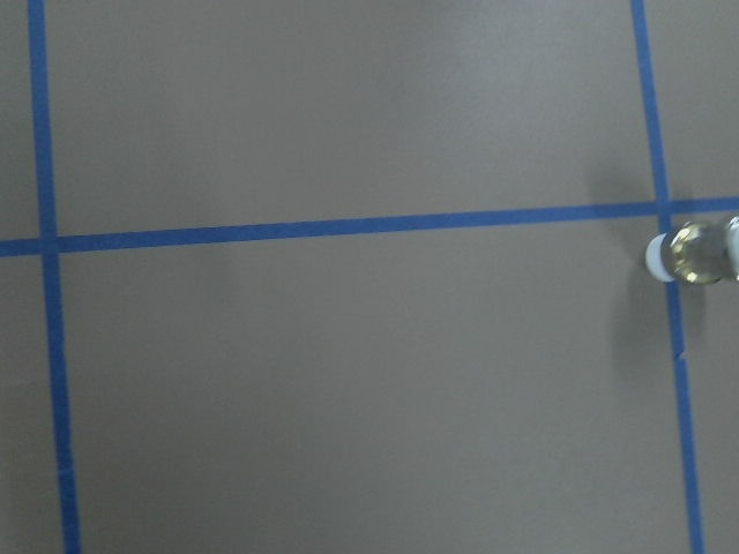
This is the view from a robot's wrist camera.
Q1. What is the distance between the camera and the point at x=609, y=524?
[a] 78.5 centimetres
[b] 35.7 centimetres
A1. b

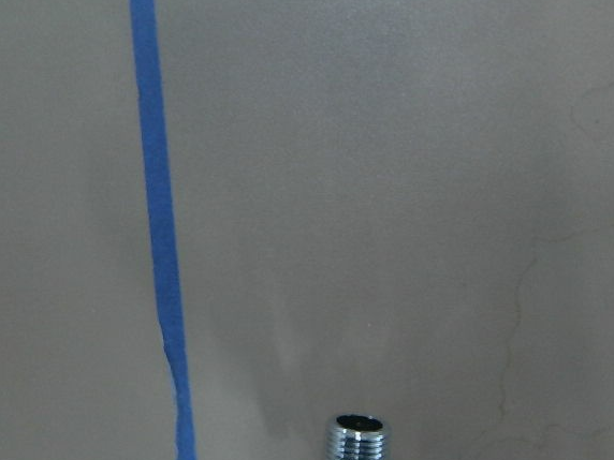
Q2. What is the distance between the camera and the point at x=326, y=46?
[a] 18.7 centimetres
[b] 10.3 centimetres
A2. a

